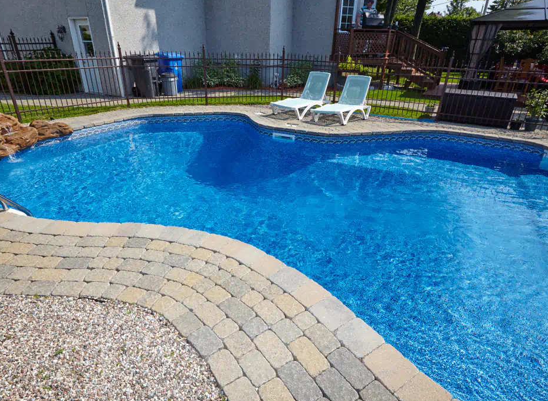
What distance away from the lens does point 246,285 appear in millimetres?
3143

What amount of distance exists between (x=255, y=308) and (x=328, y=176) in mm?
4474

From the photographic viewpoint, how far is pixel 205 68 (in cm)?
1021

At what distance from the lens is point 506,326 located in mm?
3485

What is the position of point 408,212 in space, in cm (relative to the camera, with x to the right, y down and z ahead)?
(234, 21, 570)

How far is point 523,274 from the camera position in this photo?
4.33 meters

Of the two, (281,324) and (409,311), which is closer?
(281,324)

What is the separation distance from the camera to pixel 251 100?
37.7 ft

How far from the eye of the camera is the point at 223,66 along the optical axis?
1091 cm

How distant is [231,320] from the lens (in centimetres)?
275

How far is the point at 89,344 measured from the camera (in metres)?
2.44

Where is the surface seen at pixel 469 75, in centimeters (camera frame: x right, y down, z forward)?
(800, -513, 1355)

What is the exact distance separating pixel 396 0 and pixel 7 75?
21.1 metres

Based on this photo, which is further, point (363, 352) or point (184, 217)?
point (184, 217)

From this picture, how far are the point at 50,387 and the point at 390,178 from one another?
6.44 m

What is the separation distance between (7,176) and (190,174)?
136 inches

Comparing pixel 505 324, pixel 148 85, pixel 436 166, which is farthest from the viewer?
pixel 148 85

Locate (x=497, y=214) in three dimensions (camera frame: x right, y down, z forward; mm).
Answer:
(3861, 253, 5689)

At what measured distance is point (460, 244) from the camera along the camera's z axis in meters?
4.89

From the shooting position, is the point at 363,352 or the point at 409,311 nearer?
the point at 363,352

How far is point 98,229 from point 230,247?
1.69m

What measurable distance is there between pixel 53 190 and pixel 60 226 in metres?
2.47

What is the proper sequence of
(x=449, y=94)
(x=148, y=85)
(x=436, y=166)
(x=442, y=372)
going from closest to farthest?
1. (x=442, y=372)
2. (x=436, y=166)
3. (x=449, y=94)
4. (x=148, y=85)
